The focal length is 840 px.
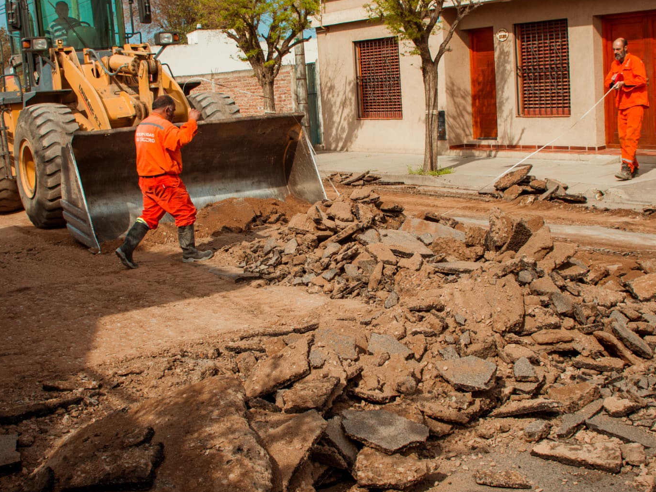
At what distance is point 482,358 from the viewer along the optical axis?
520cm

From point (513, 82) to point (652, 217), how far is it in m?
7.19

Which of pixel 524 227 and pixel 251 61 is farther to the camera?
pixel 251 61

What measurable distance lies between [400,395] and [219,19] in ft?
47.1

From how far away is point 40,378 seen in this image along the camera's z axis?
5569 millimetres

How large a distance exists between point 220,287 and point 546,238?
9.68ft

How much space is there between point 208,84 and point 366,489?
21843 millimetres

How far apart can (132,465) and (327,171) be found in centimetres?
1357

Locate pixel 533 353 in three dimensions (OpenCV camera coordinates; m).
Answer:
(1.29, 0.68, 5.26)

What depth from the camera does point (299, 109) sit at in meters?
18.7

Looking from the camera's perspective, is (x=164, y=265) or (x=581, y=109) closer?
(x=164, y=265)

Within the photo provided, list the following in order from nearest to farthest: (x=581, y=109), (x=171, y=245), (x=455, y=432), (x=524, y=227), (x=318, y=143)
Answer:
(x=455, y=432) < (x=524, y=227) < (x=171, y=245) < (x=581, y=109) < (x=318, y=143)

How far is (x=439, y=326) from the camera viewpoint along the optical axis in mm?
5629

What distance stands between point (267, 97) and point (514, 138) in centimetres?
542

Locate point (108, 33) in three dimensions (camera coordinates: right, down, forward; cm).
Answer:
(-302, -292, 1146)

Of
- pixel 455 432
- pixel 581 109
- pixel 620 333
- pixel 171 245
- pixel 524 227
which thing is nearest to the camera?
pixel 455 432

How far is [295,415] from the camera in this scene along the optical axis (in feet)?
13.9

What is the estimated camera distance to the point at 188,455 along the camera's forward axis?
12.0ft

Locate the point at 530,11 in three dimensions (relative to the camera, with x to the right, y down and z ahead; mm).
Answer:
(3931, -4555, 16158)

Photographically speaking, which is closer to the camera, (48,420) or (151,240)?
(48,420)

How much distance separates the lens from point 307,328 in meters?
6.26

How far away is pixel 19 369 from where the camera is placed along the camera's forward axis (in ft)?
18.9

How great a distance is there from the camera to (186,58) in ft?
115
